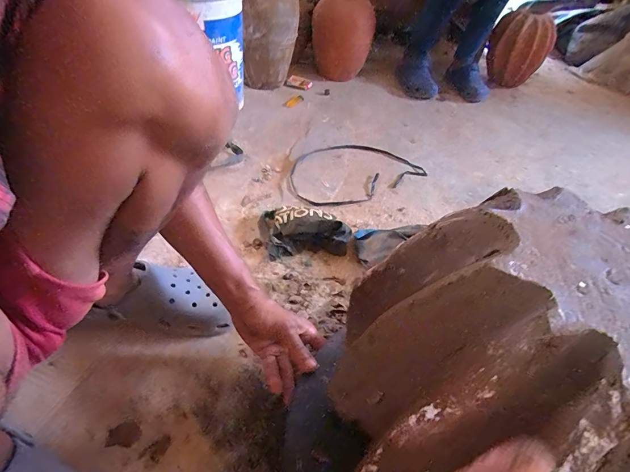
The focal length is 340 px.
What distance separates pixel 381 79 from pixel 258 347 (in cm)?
138.5

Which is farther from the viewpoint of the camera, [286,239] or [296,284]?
[286,239]

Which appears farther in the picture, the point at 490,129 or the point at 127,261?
the point at 490,129

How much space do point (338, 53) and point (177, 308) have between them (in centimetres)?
121.1

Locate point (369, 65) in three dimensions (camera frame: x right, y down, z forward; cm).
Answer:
(25.9, -80.7, 160.7)

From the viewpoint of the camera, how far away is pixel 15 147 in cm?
20.6

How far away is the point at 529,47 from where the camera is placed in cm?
140.0

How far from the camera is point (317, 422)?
1.318 ft

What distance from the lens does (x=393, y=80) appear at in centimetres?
148.9

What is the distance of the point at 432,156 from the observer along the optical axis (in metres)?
1.015

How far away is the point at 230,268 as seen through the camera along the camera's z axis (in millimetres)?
446

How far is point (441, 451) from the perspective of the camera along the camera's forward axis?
178 millimetres

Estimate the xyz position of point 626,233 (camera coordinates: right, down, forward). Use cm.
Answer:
(17.2, -0.1, 18.8)

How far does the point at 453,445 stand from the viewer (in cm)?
17.3

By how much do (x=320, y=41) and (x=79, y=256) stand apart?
53.32 inches

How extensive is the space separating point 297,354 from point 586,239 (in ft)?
1.072

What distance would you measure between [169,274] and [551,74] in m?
2.173

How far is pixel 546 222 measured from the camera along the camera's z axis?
19.1 centimetres

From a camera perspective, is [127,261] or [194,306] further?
[194,306]

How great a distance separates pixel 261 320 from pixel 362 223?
38.5cm

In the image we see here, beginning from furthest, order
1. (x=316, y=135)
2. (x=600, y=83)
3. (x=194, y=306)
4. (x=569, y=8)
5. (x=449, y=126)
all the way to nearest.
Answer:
(x=569, y=8) → (x=600, y=83) → (x=449, y=126) → (x=316, y=135) → (x=194, y=306)

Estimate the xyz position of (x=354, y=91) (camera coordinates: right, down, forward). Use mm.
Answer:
(150, -553, 1294)

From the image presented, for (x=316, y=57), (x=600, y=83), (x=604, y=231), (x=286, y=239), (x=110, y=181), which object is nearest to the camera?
(x=604, y=231)
